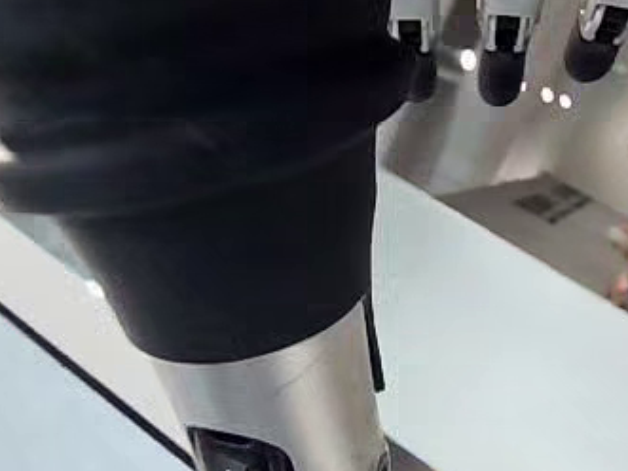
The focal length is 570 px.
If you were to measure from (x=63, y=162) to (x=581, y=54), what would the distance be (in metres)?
0.17

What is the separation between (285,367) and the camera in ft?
0.23

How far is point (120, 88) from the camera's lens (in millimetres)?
52

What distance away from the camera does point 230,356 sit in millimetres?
68

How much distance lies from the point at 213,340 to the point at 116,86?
2.9cm

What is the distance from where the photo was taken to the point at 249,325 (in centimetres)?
6.7

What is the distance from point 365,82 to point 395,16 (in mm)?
92

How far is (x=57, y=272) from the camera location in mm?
649

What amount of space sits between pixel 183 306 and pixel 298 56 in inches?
1.16

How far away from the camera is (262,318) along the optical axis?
66mm

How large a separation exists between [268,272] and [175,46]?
25 millimetres

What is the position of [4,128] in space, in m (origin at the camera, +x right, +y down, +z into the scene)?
(-0.027, -0.009, 0.056)

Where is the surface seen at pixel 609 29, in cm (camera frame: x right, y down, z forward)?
(8.6, -6.0, 15.7)

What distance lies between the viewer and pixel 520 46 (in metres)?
0.18

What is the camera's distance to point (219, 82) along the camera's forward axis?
0.05 meters

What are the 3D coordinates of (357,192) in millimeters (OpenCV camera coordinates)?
(5, -5, 67)

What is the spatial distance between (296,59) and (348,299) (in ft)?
0.10

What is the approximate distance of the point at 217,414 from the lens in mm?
73
